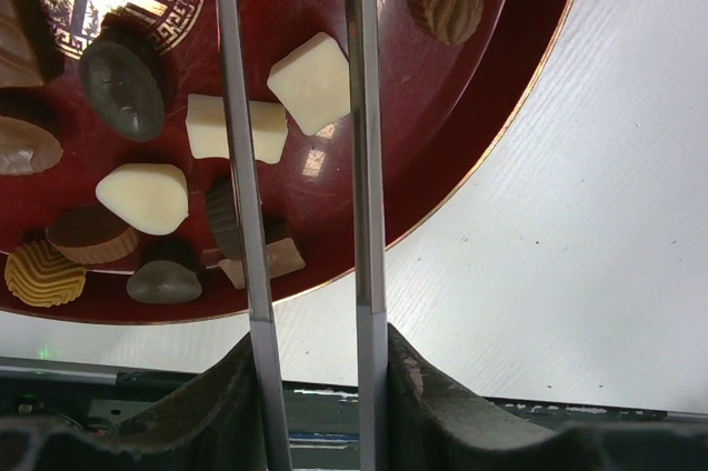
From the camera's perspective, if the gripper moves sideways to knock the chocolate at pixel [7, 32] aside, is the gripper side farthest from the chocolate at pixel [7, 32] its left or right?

right

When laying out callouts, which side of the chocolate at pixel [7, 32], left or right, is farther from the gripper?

left

